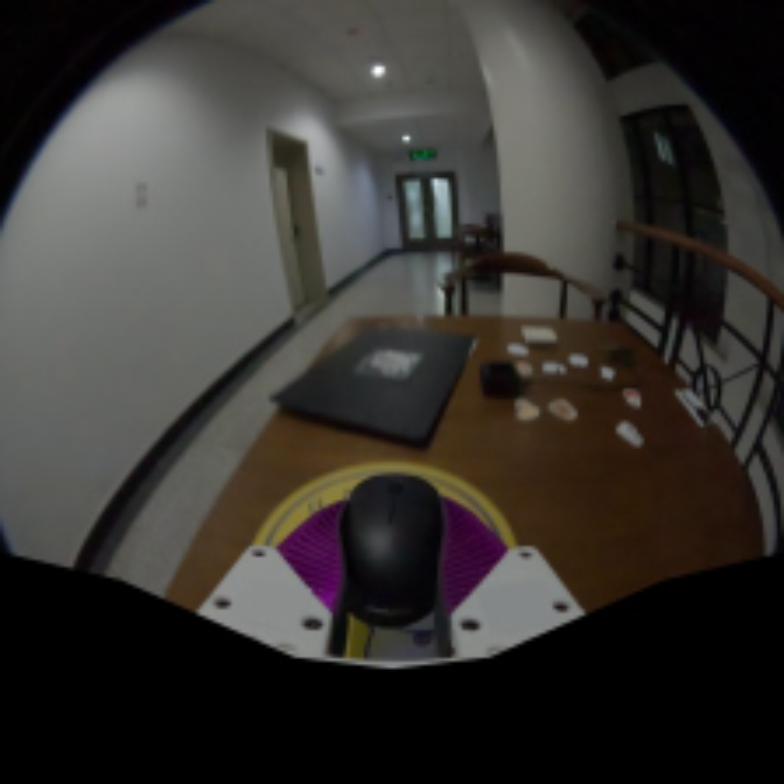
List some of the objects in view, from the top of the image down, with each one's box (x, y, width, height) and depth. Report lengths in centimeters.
double door: [396, 172, 62, 76], 589.3 cm
wooden chair: [441, 252, 165, 70], 118.8 cm
beige square object: [522, 326, 34, 20], 52.8 cm
black laptop: [273, 329, 203, 119], 42.8 cm
small black box: [480, 364, 42, 32], 38.8 cm
round yellow mouse pad: [256, 462, 258, 84], 26.4 cm

